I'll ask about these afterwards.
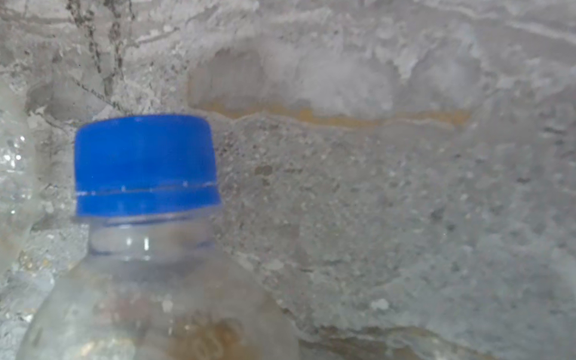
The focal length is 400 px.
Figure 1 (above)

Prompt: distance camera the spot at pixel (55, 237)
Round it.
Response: 0.11 m

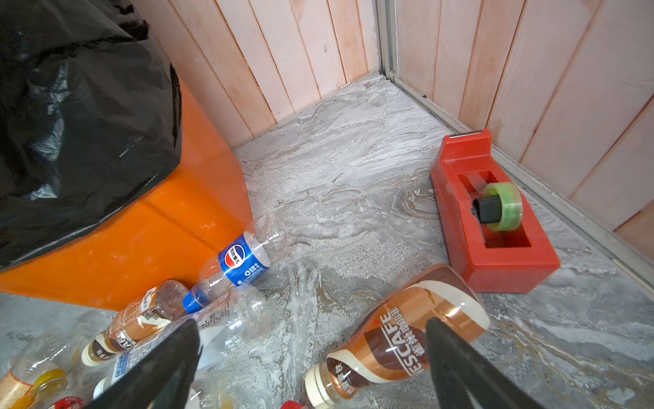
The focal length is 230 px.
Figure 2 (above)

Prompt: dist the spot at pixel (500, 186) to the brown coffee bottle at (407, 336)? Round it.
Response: 0.15 m

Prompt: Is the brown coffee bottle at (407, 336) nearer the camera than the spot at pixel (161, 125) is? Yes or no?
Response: yes

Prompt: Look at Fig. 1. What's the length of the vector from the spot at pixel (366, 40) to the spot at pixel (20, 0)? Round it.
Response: 0.11 m

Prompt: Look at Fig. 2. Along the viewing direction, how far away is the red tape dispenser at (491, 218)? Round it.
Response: 0.20 m

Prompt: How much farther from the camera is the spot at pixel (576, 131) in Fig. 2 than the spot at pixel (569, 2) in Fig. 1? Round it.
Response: 0.14 m

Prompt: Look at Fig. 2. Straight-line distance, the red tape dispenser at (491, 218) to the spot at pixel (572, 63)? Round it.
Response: 0.18 m

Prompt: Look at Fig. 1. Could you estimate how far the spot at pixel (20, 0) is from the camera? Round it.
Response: 0.11 m

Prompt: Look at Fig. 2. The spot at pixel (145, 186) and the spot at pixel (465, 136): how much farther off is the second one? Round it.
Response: 0.04 m

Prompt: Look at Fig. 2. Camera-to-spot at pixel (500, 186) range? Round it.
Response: 0.20 m

